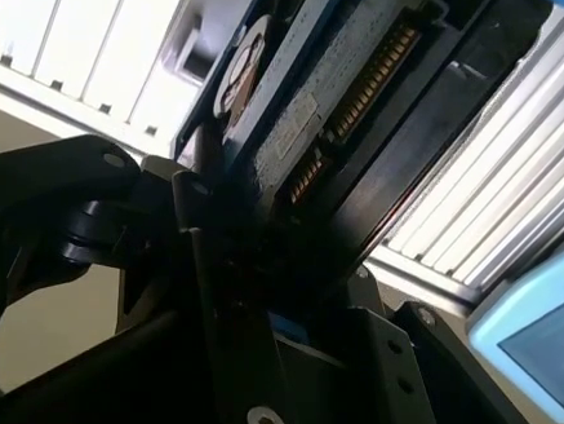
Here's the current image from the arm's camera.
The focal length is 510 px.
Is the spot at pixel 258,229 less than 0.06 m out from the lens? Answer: no
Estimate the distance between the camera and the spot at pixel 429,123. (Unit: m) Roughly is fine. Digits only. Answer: 0.10
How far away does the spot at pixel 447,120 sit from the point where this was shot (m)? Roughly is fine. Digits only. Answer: 0.10
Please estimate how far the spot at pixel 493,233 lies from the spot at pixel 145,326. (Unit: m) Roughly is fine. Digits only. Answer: 0.46
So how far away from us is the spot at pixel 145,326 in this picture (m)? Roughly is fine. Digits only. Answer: 0.08
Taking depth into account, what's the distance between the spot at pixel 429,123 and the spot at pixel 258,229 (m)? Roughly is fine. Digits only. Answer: 0.04
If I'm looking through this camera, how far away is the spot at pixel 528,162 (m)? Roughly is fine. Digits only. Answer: 0.45
